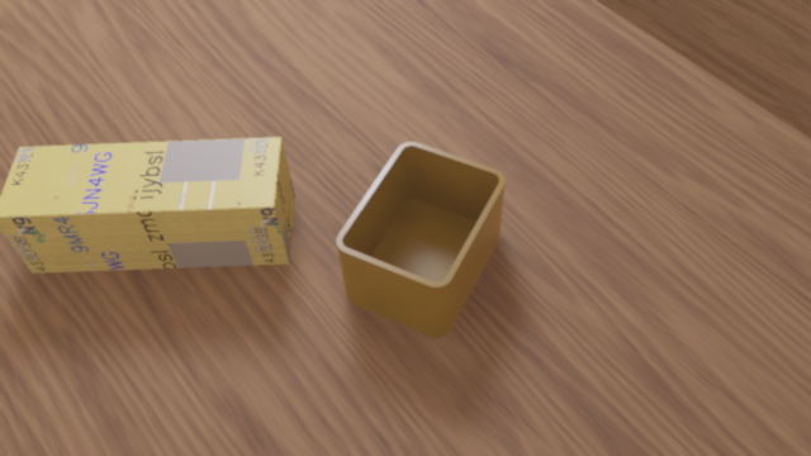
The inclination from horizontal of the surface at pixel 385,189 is 90 degrees.
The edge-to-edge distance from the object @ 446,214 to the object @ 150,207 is 2.1 inches.
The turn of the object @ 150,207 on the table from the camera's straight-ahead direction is 88 degrees.
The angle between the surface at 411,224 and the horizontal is 0 degrees.
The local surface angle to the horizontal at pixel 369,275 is 90 degrees.
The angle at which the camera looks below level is 53 degrees.
